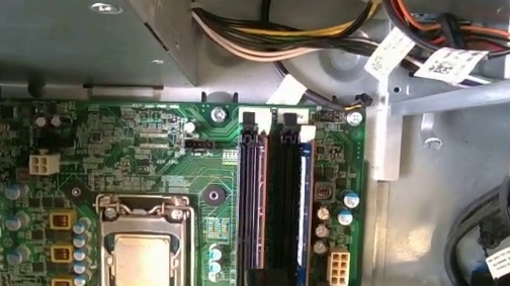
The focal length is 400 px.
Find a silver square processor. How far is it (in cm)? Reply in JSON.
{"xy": [140, 267], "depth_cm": 21.6}
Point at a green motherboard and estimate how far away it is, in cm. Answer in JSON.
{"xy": [102, 211], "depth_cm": 21.6}
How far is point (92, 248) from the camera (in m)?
0.217
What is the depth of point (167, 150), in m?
0.215
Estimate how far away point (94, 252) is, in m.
0.217
